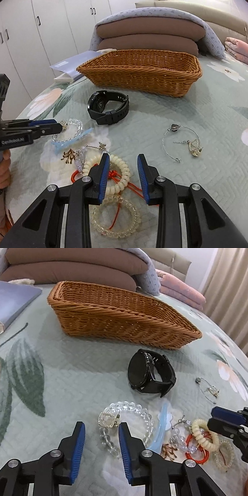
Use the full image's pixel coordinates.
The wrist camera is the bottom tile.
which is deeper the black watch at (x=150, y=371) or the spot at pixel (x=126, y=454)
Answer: The black watch at (x=150, y=371).
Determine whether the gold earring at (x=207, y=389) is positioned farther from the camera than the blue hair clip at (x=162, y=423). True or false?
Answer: True.
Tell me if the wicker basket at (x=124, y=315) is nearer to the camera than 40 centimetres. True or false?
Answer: True.
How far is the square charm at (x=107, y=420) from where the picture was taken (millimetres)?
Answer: 133 millimetres.
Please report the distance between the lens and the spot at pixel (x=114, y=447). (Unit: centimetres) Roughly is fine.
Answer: 12 centimetres.
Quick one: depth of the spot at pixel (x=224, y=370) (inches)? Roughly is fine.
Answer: 14 inches.
